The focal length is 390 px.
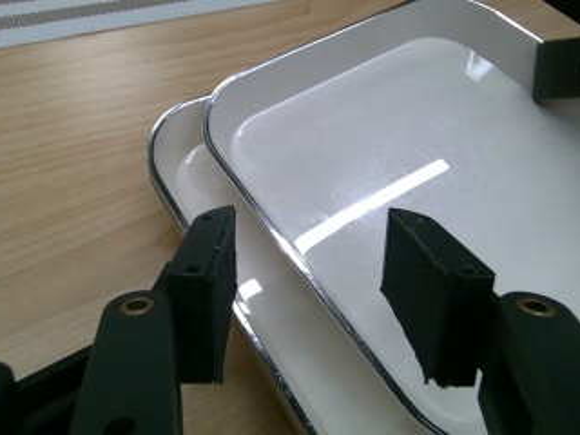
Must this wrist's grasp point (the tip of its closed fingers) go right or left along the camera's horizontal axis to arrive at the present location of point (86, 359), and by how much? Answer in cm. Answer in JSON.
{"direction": "left", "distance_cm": 4.0}

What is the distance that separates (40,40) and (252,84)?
4.51 inches

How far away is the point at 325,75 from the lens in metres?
0.190

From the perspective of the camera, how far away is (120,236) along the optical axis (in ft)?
0.463

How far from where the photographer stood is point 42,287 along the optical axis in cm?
12.6

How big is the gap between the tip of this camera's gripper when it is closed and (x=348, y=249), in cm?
3.9

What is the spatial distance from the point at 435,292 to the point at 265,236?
3.10 inches

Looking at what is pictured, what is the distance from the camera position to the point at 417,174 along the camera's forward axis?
17.4 cm

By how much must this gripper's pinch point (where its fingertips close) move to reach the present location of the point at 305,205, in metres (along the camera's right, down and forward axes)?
(0.000, -0.012, 0.045)

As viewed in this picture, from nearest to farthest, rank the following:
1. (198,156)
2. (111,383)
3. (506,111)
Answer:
(111,383) → (198,156) → (506,111)

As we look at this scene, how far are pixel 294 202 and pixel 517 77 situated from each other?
13.3 centimetres

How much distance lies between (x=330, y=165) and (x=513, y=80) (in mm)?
110

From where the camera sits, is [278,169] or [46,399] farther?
[278,169]

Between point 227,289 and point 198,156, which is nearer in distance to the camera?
point 227,289

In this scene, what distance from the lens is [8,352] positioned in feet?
0.373

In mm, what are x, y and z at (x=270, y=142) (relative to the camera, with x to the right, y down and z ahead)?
(-8, -33, 172)

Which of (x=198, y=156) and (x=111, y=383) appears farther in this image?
(x=198, y=156)

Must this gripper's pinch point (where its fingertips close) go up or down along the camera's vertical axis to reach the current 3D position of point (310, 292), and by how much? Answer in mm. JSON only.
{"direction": "down", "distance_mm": 19}

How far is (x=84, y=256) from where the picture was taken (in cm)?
13.4

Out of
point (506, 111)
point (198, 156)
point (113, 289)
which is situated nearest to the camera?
point (113, 289)

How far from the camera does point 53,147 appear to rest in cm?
15.7

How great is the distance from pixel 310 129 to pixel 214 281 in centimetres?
12.1

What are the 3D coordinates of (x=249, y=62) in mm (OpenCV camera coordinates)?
(-22, -83, 210)

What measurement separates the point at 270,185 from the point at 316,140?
3.3 cm

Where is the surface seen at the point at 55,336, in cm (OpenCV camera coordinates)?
(-7.3, 3.7, 11.9)

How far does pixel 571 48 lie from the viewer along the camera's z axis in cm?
16.4

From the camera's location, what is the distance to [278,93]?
0.179 m
